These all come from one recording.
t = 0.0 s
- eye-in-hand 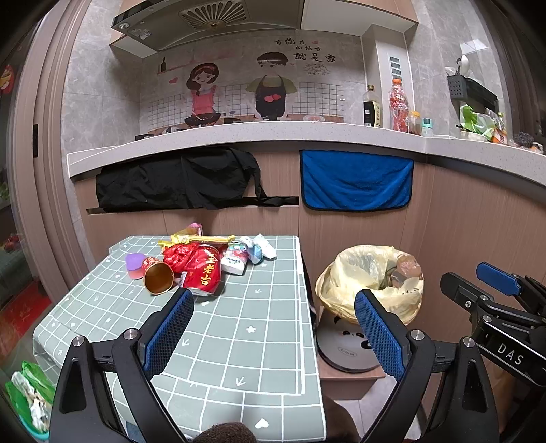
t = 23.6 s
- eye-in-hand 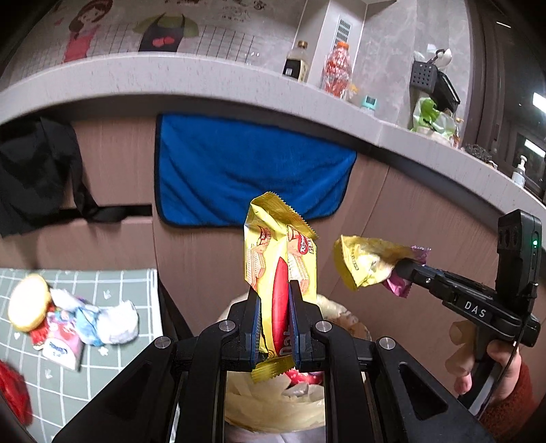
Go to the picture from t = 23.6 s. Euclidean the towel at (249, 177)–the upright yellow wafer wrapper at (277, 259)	22.8 cm
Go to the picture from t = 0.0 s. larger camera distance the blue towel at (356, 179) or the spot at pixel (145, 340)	The blue towel at (356, 179)
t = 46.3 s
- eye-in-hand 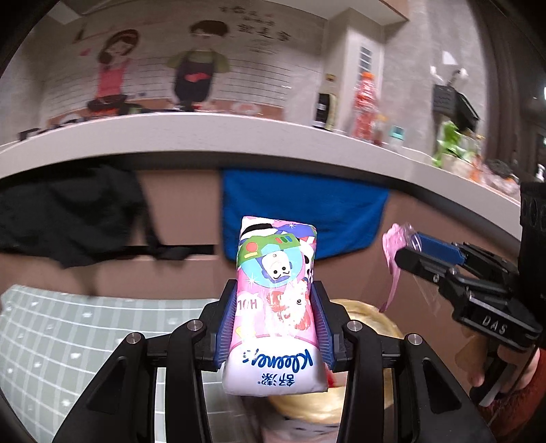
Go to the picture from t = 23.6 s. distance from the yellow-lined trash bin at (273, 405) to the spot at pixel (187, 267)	27.5 cm
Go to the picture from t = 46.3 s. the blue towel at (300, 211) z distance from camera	36.7 cm
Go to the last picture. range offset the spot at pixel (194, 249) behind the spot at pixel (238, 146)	7.8 cm
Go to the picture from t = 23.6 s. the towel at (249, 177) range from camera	31.4 cm
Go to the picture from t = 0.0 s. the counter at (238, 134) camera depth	51.2 cm
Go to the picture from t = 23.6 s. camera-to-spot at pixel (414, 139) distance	29.6 cm
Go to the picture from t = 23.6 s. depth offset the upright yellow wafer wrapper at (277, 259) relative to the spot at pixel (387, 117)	-45.0 cm
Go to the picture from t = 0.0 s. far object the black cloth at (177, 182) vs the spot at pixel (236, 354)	The black cloth at (177, 182)
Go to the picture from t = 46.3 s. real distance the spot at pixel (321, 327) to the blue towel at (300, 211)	29.5 cm
